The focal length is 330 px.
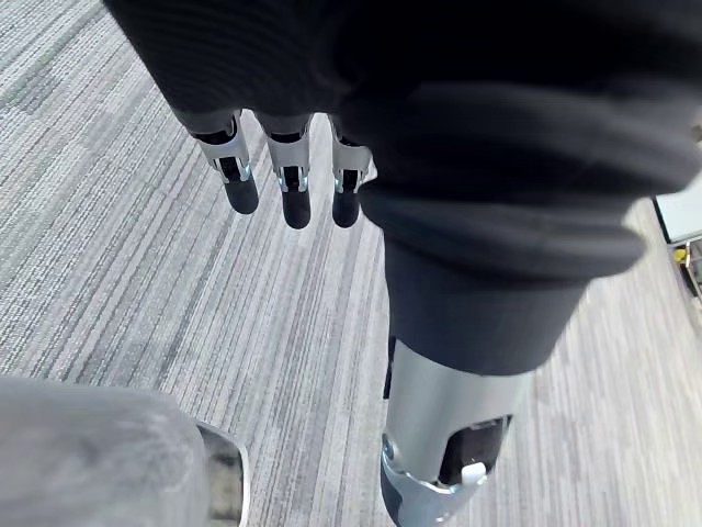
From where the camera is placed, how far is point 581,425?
86.5 cm

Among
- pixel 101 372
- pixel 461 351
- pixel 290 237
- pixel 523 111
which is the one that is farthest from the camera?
pixel 290 237

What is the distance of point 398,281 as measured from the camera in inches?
2.77

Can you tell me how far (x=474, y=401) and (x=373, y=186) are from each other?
5.1 cm

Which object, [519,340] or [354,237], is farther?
[354,237]

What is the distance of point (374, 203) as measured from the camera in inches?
2.60

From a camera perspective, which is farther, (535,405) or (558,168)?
(535,405)

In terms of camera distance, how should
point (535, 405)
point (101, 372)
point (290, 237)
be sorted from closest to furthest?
1. point (101, 372)
2. point (290, 237)
3. point (535, 405)

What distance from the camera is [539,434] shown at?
0.762 meters

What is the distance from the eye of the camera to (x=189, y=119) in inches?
3.63

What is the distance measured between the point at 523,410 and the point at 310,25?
2.851ft

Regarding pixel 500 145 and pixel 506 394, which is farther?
pixel 506 394

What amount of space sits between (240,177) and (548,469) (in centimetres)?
90.6

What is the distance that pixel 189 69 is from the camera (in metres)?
0.064

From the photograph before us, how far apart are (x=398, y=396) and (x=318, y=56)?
0.246 ft

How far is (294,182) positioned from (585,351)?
3.576 feet

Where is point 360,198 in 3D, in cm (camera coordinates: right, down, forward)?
(0.0, -1.7, 7.2)

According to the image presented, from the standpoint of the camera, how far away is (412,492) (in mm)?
120

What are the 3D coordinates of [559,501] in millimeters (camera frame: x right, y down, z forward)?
(449, 506, 740)

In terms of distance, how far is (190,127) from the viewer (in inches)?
3.94

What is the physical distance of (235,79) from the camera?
2.53 inches

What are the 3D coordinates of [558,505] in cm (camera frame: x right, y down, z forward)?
(44.3, 51.2, 73.5)

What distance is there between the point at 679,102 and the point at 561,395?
3.249 feet
